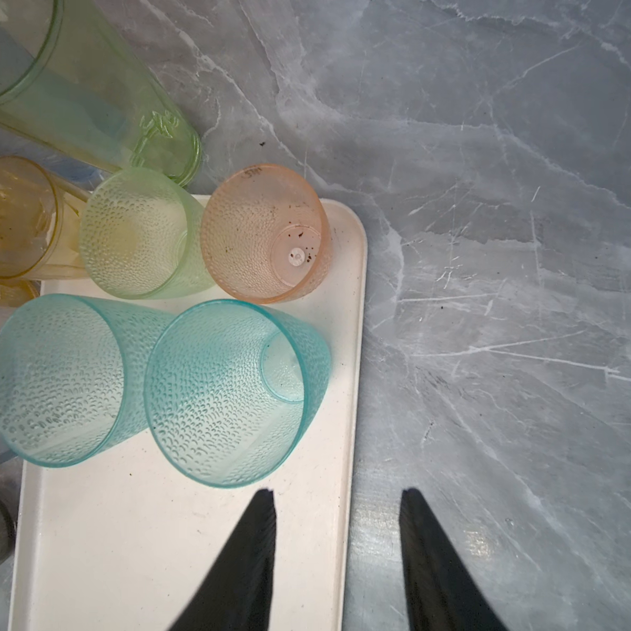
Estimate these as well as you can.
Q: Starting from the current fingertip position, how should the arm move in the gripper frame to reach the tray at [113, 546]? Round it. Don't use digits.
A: left: eighteen centimetres, down: twenty-one centimetres, forward: twelve centimetres
